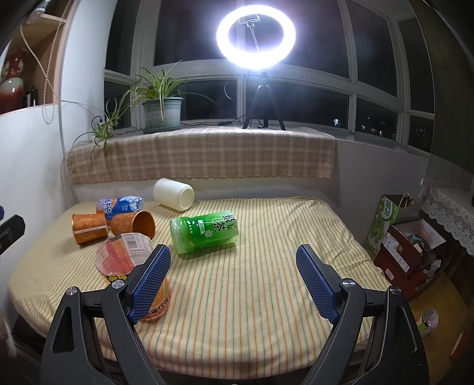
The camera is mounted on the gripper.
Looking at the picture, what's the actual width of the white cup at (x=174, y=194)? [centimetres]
7.1 cm or so.
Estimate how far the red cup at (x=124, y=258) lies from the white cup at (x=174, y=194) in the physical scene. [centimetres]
It comes to 24.9 cm.
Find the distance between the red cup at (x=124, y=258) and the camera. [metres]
Roughly 0.193 m from the viewpoint.
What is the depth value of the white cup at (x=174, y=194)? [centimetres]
42.8 cm from the camera.
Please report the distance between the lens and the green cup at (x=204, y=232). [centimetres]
30.3 cm, roughly.
